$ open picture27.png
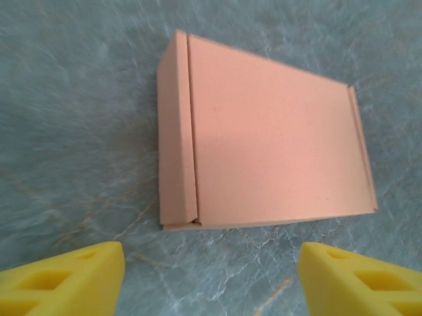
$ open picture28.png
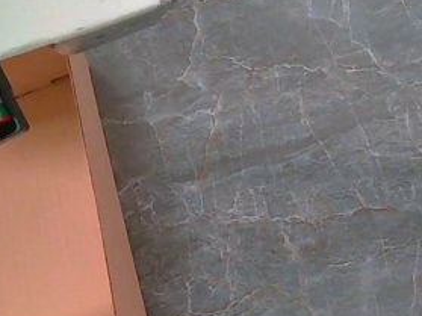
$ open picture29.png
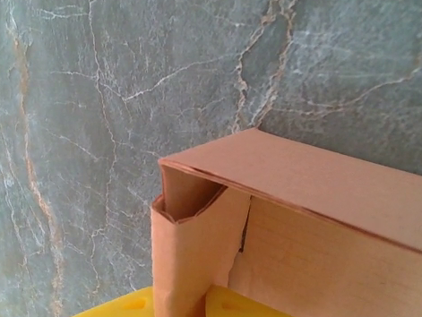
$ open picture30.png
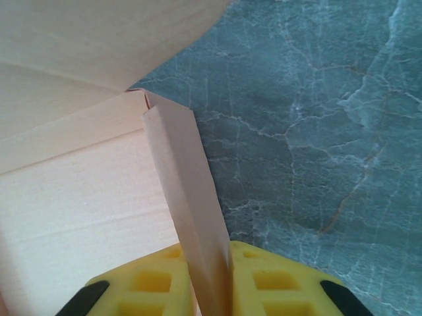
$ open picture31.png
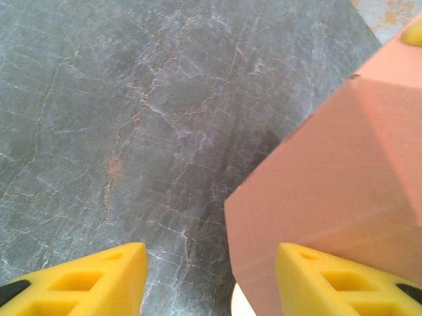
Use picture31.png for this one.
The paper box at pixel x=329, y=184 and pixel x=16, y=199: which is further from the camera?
pixel x=16, y=199

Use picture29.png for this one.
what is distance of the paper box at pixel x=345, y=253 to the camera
0.084 meters

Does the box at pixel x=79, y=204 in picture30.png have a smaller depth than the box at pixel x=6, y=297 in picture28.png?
yes

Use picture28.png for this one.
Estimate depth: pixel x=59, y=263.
0.251 meters

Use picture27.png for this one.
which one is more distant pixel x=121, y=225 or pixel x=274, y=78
pixel x=274, y=78

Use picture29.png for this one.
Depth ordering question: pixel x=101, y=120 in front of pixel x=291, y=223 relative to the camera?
no

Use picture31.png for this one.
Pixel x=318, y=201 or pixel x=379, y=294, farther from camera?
pixel x=318, y=201

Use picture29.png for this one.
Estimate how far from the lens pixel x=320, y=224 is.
0.084 meters

